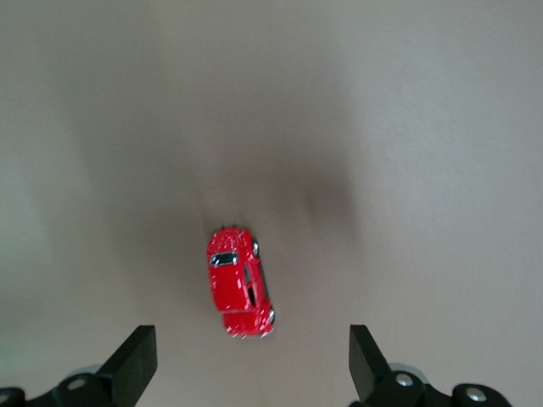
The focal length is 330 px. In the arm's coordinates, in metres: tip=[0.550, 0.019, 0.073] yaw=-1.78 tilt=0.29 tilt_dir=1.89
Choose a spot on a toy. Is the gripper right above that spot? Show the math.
Toy: pixel (238, 286)
Spot straight below the gripper: (287, 265)
Error right in the picture ≈ -0.028 m
Error up in the picture ≈ -0.006 m
Picture right, in the arm's axes = (cos(yaw), sin(yaw)) = (cos(-1.78), sin(-1.78)) = (-0.208, -0.978)
Picture up, in the arm's axes = (-sin(yaw), cos(yaw)) = (0.978, -0.208)
Move = error right × picture right + error up × picture up = -0.028 × (-0.208, -0.978) + (-0.006) × (0.978, -0.208) = (0.000, 0.029) m
New position = tip + move = (0.550, 0.019) + (0.000, 0.029) = (0.550, 0.048) m
Distance to move = √(0.000² + 0.029²) = 0.029 m
Lined up (within 0.02 m)? 0.029 ≥ 0.02, so no
